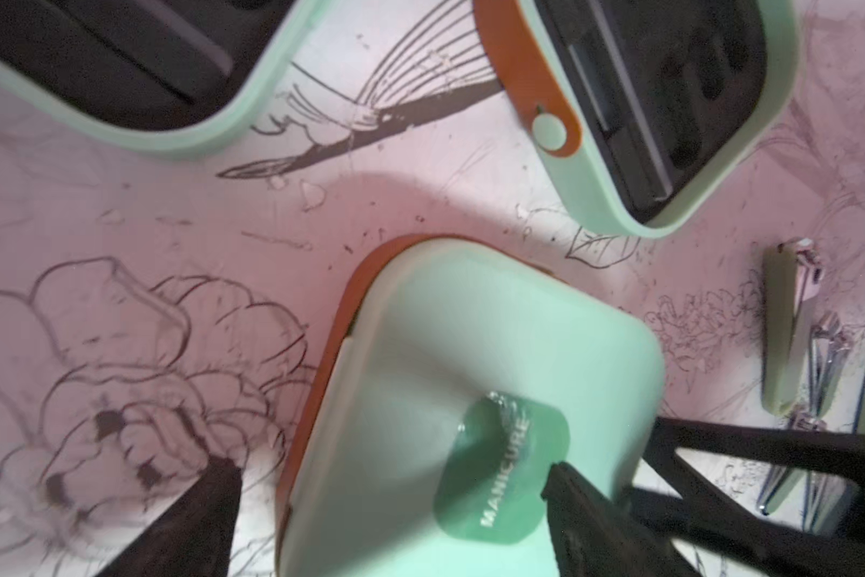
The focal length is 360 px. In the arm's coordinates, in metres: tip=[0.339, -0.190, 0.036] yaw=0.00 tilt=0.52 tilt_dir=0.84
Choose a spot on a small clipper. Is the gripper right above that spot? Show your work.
Small clipper: at (793, 272)
Where the gripper would land: (396, 482)
Offset right in the picture ≈ 0.198 m
Offset up in the picture ≈ 0.044 m
Picture right, in the arm's axes = (cos(yaw), sin(yaw)) = (cos(0.00), sin(0.00)) = (1.000, 0.000)
Picture up, in the arm's axes = (-sin(yaw), cos(yaw)) = (0.000, 1.000)
Move = offset right × picture right + offset up × picture up = 0.198 × (1.000, 0.000) + 0.044 × (0.000, 1.000) = (0.198, 0.044) m
New position = tip + move = (0.339, -0.190) + (0.198, 0.044) = (0.537, -0.146) m
Length of the move = √(0.198² + 0.044²) = 0.203 m
Lined up (within 0.02 m)? 0.203 ≥ 0.02, so no
